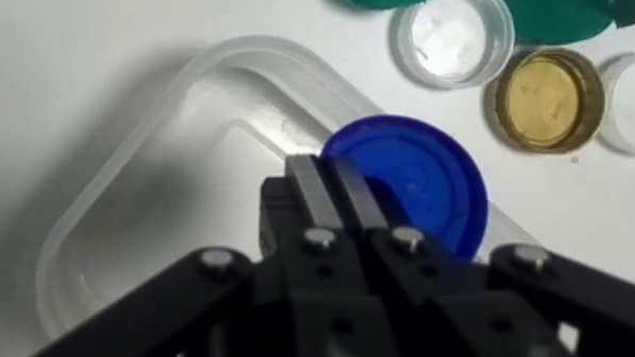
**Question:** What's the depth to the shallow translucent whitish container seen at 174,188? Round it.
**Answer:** 27cm

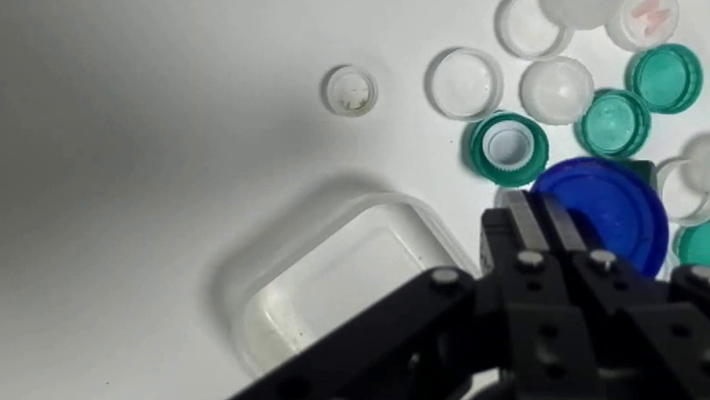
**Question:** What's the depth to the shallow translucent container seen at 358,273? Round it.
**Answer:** 36cm

